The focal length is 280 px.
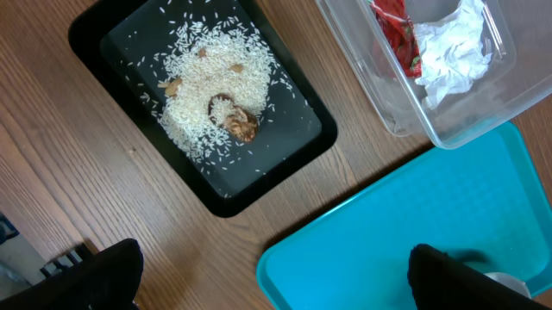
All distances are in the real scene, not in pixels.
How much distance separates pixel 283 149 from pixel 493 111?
0.237 metres

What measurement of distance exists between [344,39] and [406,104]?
114 millimetres

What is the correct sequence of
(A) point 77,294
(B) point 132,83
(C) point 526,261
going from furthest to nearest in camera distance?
(C) point 526,261 → (B) point 132,83 → (A) point 77,294

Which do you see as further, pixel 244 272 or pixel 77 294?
pixel 244 272

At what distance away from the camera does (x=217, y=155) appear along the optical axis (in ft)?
1.190

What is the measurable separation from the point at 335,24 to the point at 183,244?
13.74 inches

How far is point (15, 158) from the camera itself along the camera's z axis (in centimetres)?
34.2

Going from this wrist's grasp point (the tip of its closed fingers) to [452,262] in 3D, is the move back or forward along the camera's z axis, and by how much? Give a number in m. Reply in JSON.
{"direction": "back", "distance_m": 0.018}

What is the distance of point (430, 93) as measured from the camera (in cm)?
34.7

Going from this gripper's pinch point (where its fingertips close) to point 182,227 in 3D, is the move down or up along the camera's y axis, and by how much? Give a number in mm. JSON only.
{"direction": "down", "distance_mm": 64}

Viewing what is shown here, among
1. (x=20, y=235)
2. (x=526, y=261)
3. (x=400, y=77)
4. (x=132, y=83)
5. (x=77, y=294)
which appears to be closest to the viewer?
(x=77, y=294)

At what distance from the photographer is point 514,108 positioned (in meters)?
0.272

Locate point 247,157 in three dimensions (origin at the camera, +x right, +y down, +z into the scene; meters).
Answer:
(-0.039, 0.002, 0.367)

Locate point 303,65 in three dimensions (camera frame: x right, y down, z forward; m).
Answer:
(0.032, -0.112, 0.348)

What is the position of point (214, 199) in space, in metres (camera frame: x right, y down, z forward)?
(-0.084, 0.058, 0.372)

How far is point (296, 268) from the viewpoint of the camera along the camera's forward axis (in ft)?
1.335

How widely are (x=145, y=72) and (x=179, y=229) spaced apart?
207 millimetres

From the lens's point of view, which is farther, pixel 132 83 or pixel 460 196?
pixel 460 196

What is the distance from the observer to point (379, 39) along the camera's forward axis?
25.0cm

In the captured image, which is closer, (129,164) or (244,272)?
(129,164)

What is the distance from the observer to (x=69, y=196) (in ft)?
1.176

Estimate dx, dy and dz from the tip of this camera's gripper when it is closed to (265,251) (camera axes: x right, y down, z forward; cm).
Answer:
(-1.6, 9.9, 29.2)

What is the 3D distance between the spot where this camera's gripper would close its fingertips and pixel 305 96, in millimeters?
282

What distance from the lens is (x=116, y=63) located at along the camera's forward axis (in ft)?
1.074

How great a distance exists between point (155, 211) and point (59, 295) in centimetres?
33.6

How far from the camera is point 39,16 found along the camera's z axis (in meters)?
0.312

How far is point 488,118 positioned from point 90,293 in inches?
13.42
